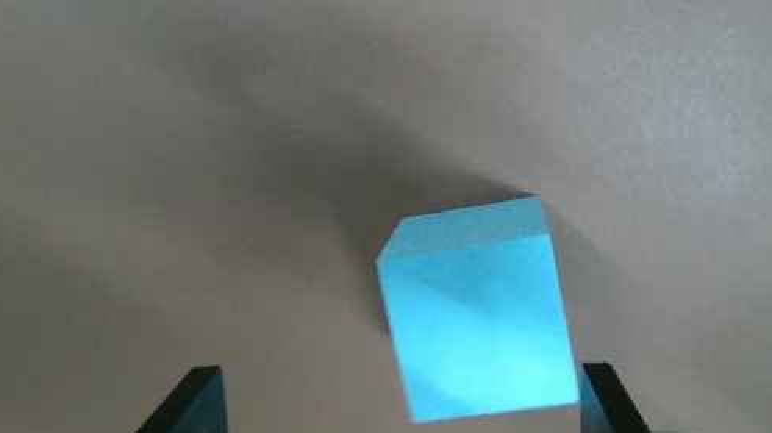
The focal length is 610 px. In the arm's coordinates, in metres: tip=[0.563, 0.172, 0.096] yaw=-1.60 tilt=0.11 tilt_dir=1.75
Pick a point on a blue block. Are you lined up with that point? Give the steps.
Blue block: at (466, 275)
Going straight down, the gripper lands at: (423, 313)
Error right in the image ≈ 0.015 m
Error up in the image ≈ 0.013 m
Image right, in the arm's axes = (cos(yaw), sin(yaw)) = (cos(-1.60), sin(-1.60)) = (-0.029, -1.000)
Image up, in the arm's axes = (-sin(yaw), cos(yaw)) = (1.000, -0.029)
Move = error right × image right + error up × image up = 0.015 × (-0.029, -1.000) + 0.013 × (1.000, -0.029) = (0.013, -0.015) m
Target = tip + move = (0.563, 0.172) + (0.013, -0.015) = (0.576, 0.157) m
Length of the move = √(0.013² + (-0.015)²) = 0.01985 m
Lined up (within 0.02 m)? 0.01985 < 0.02, so yes
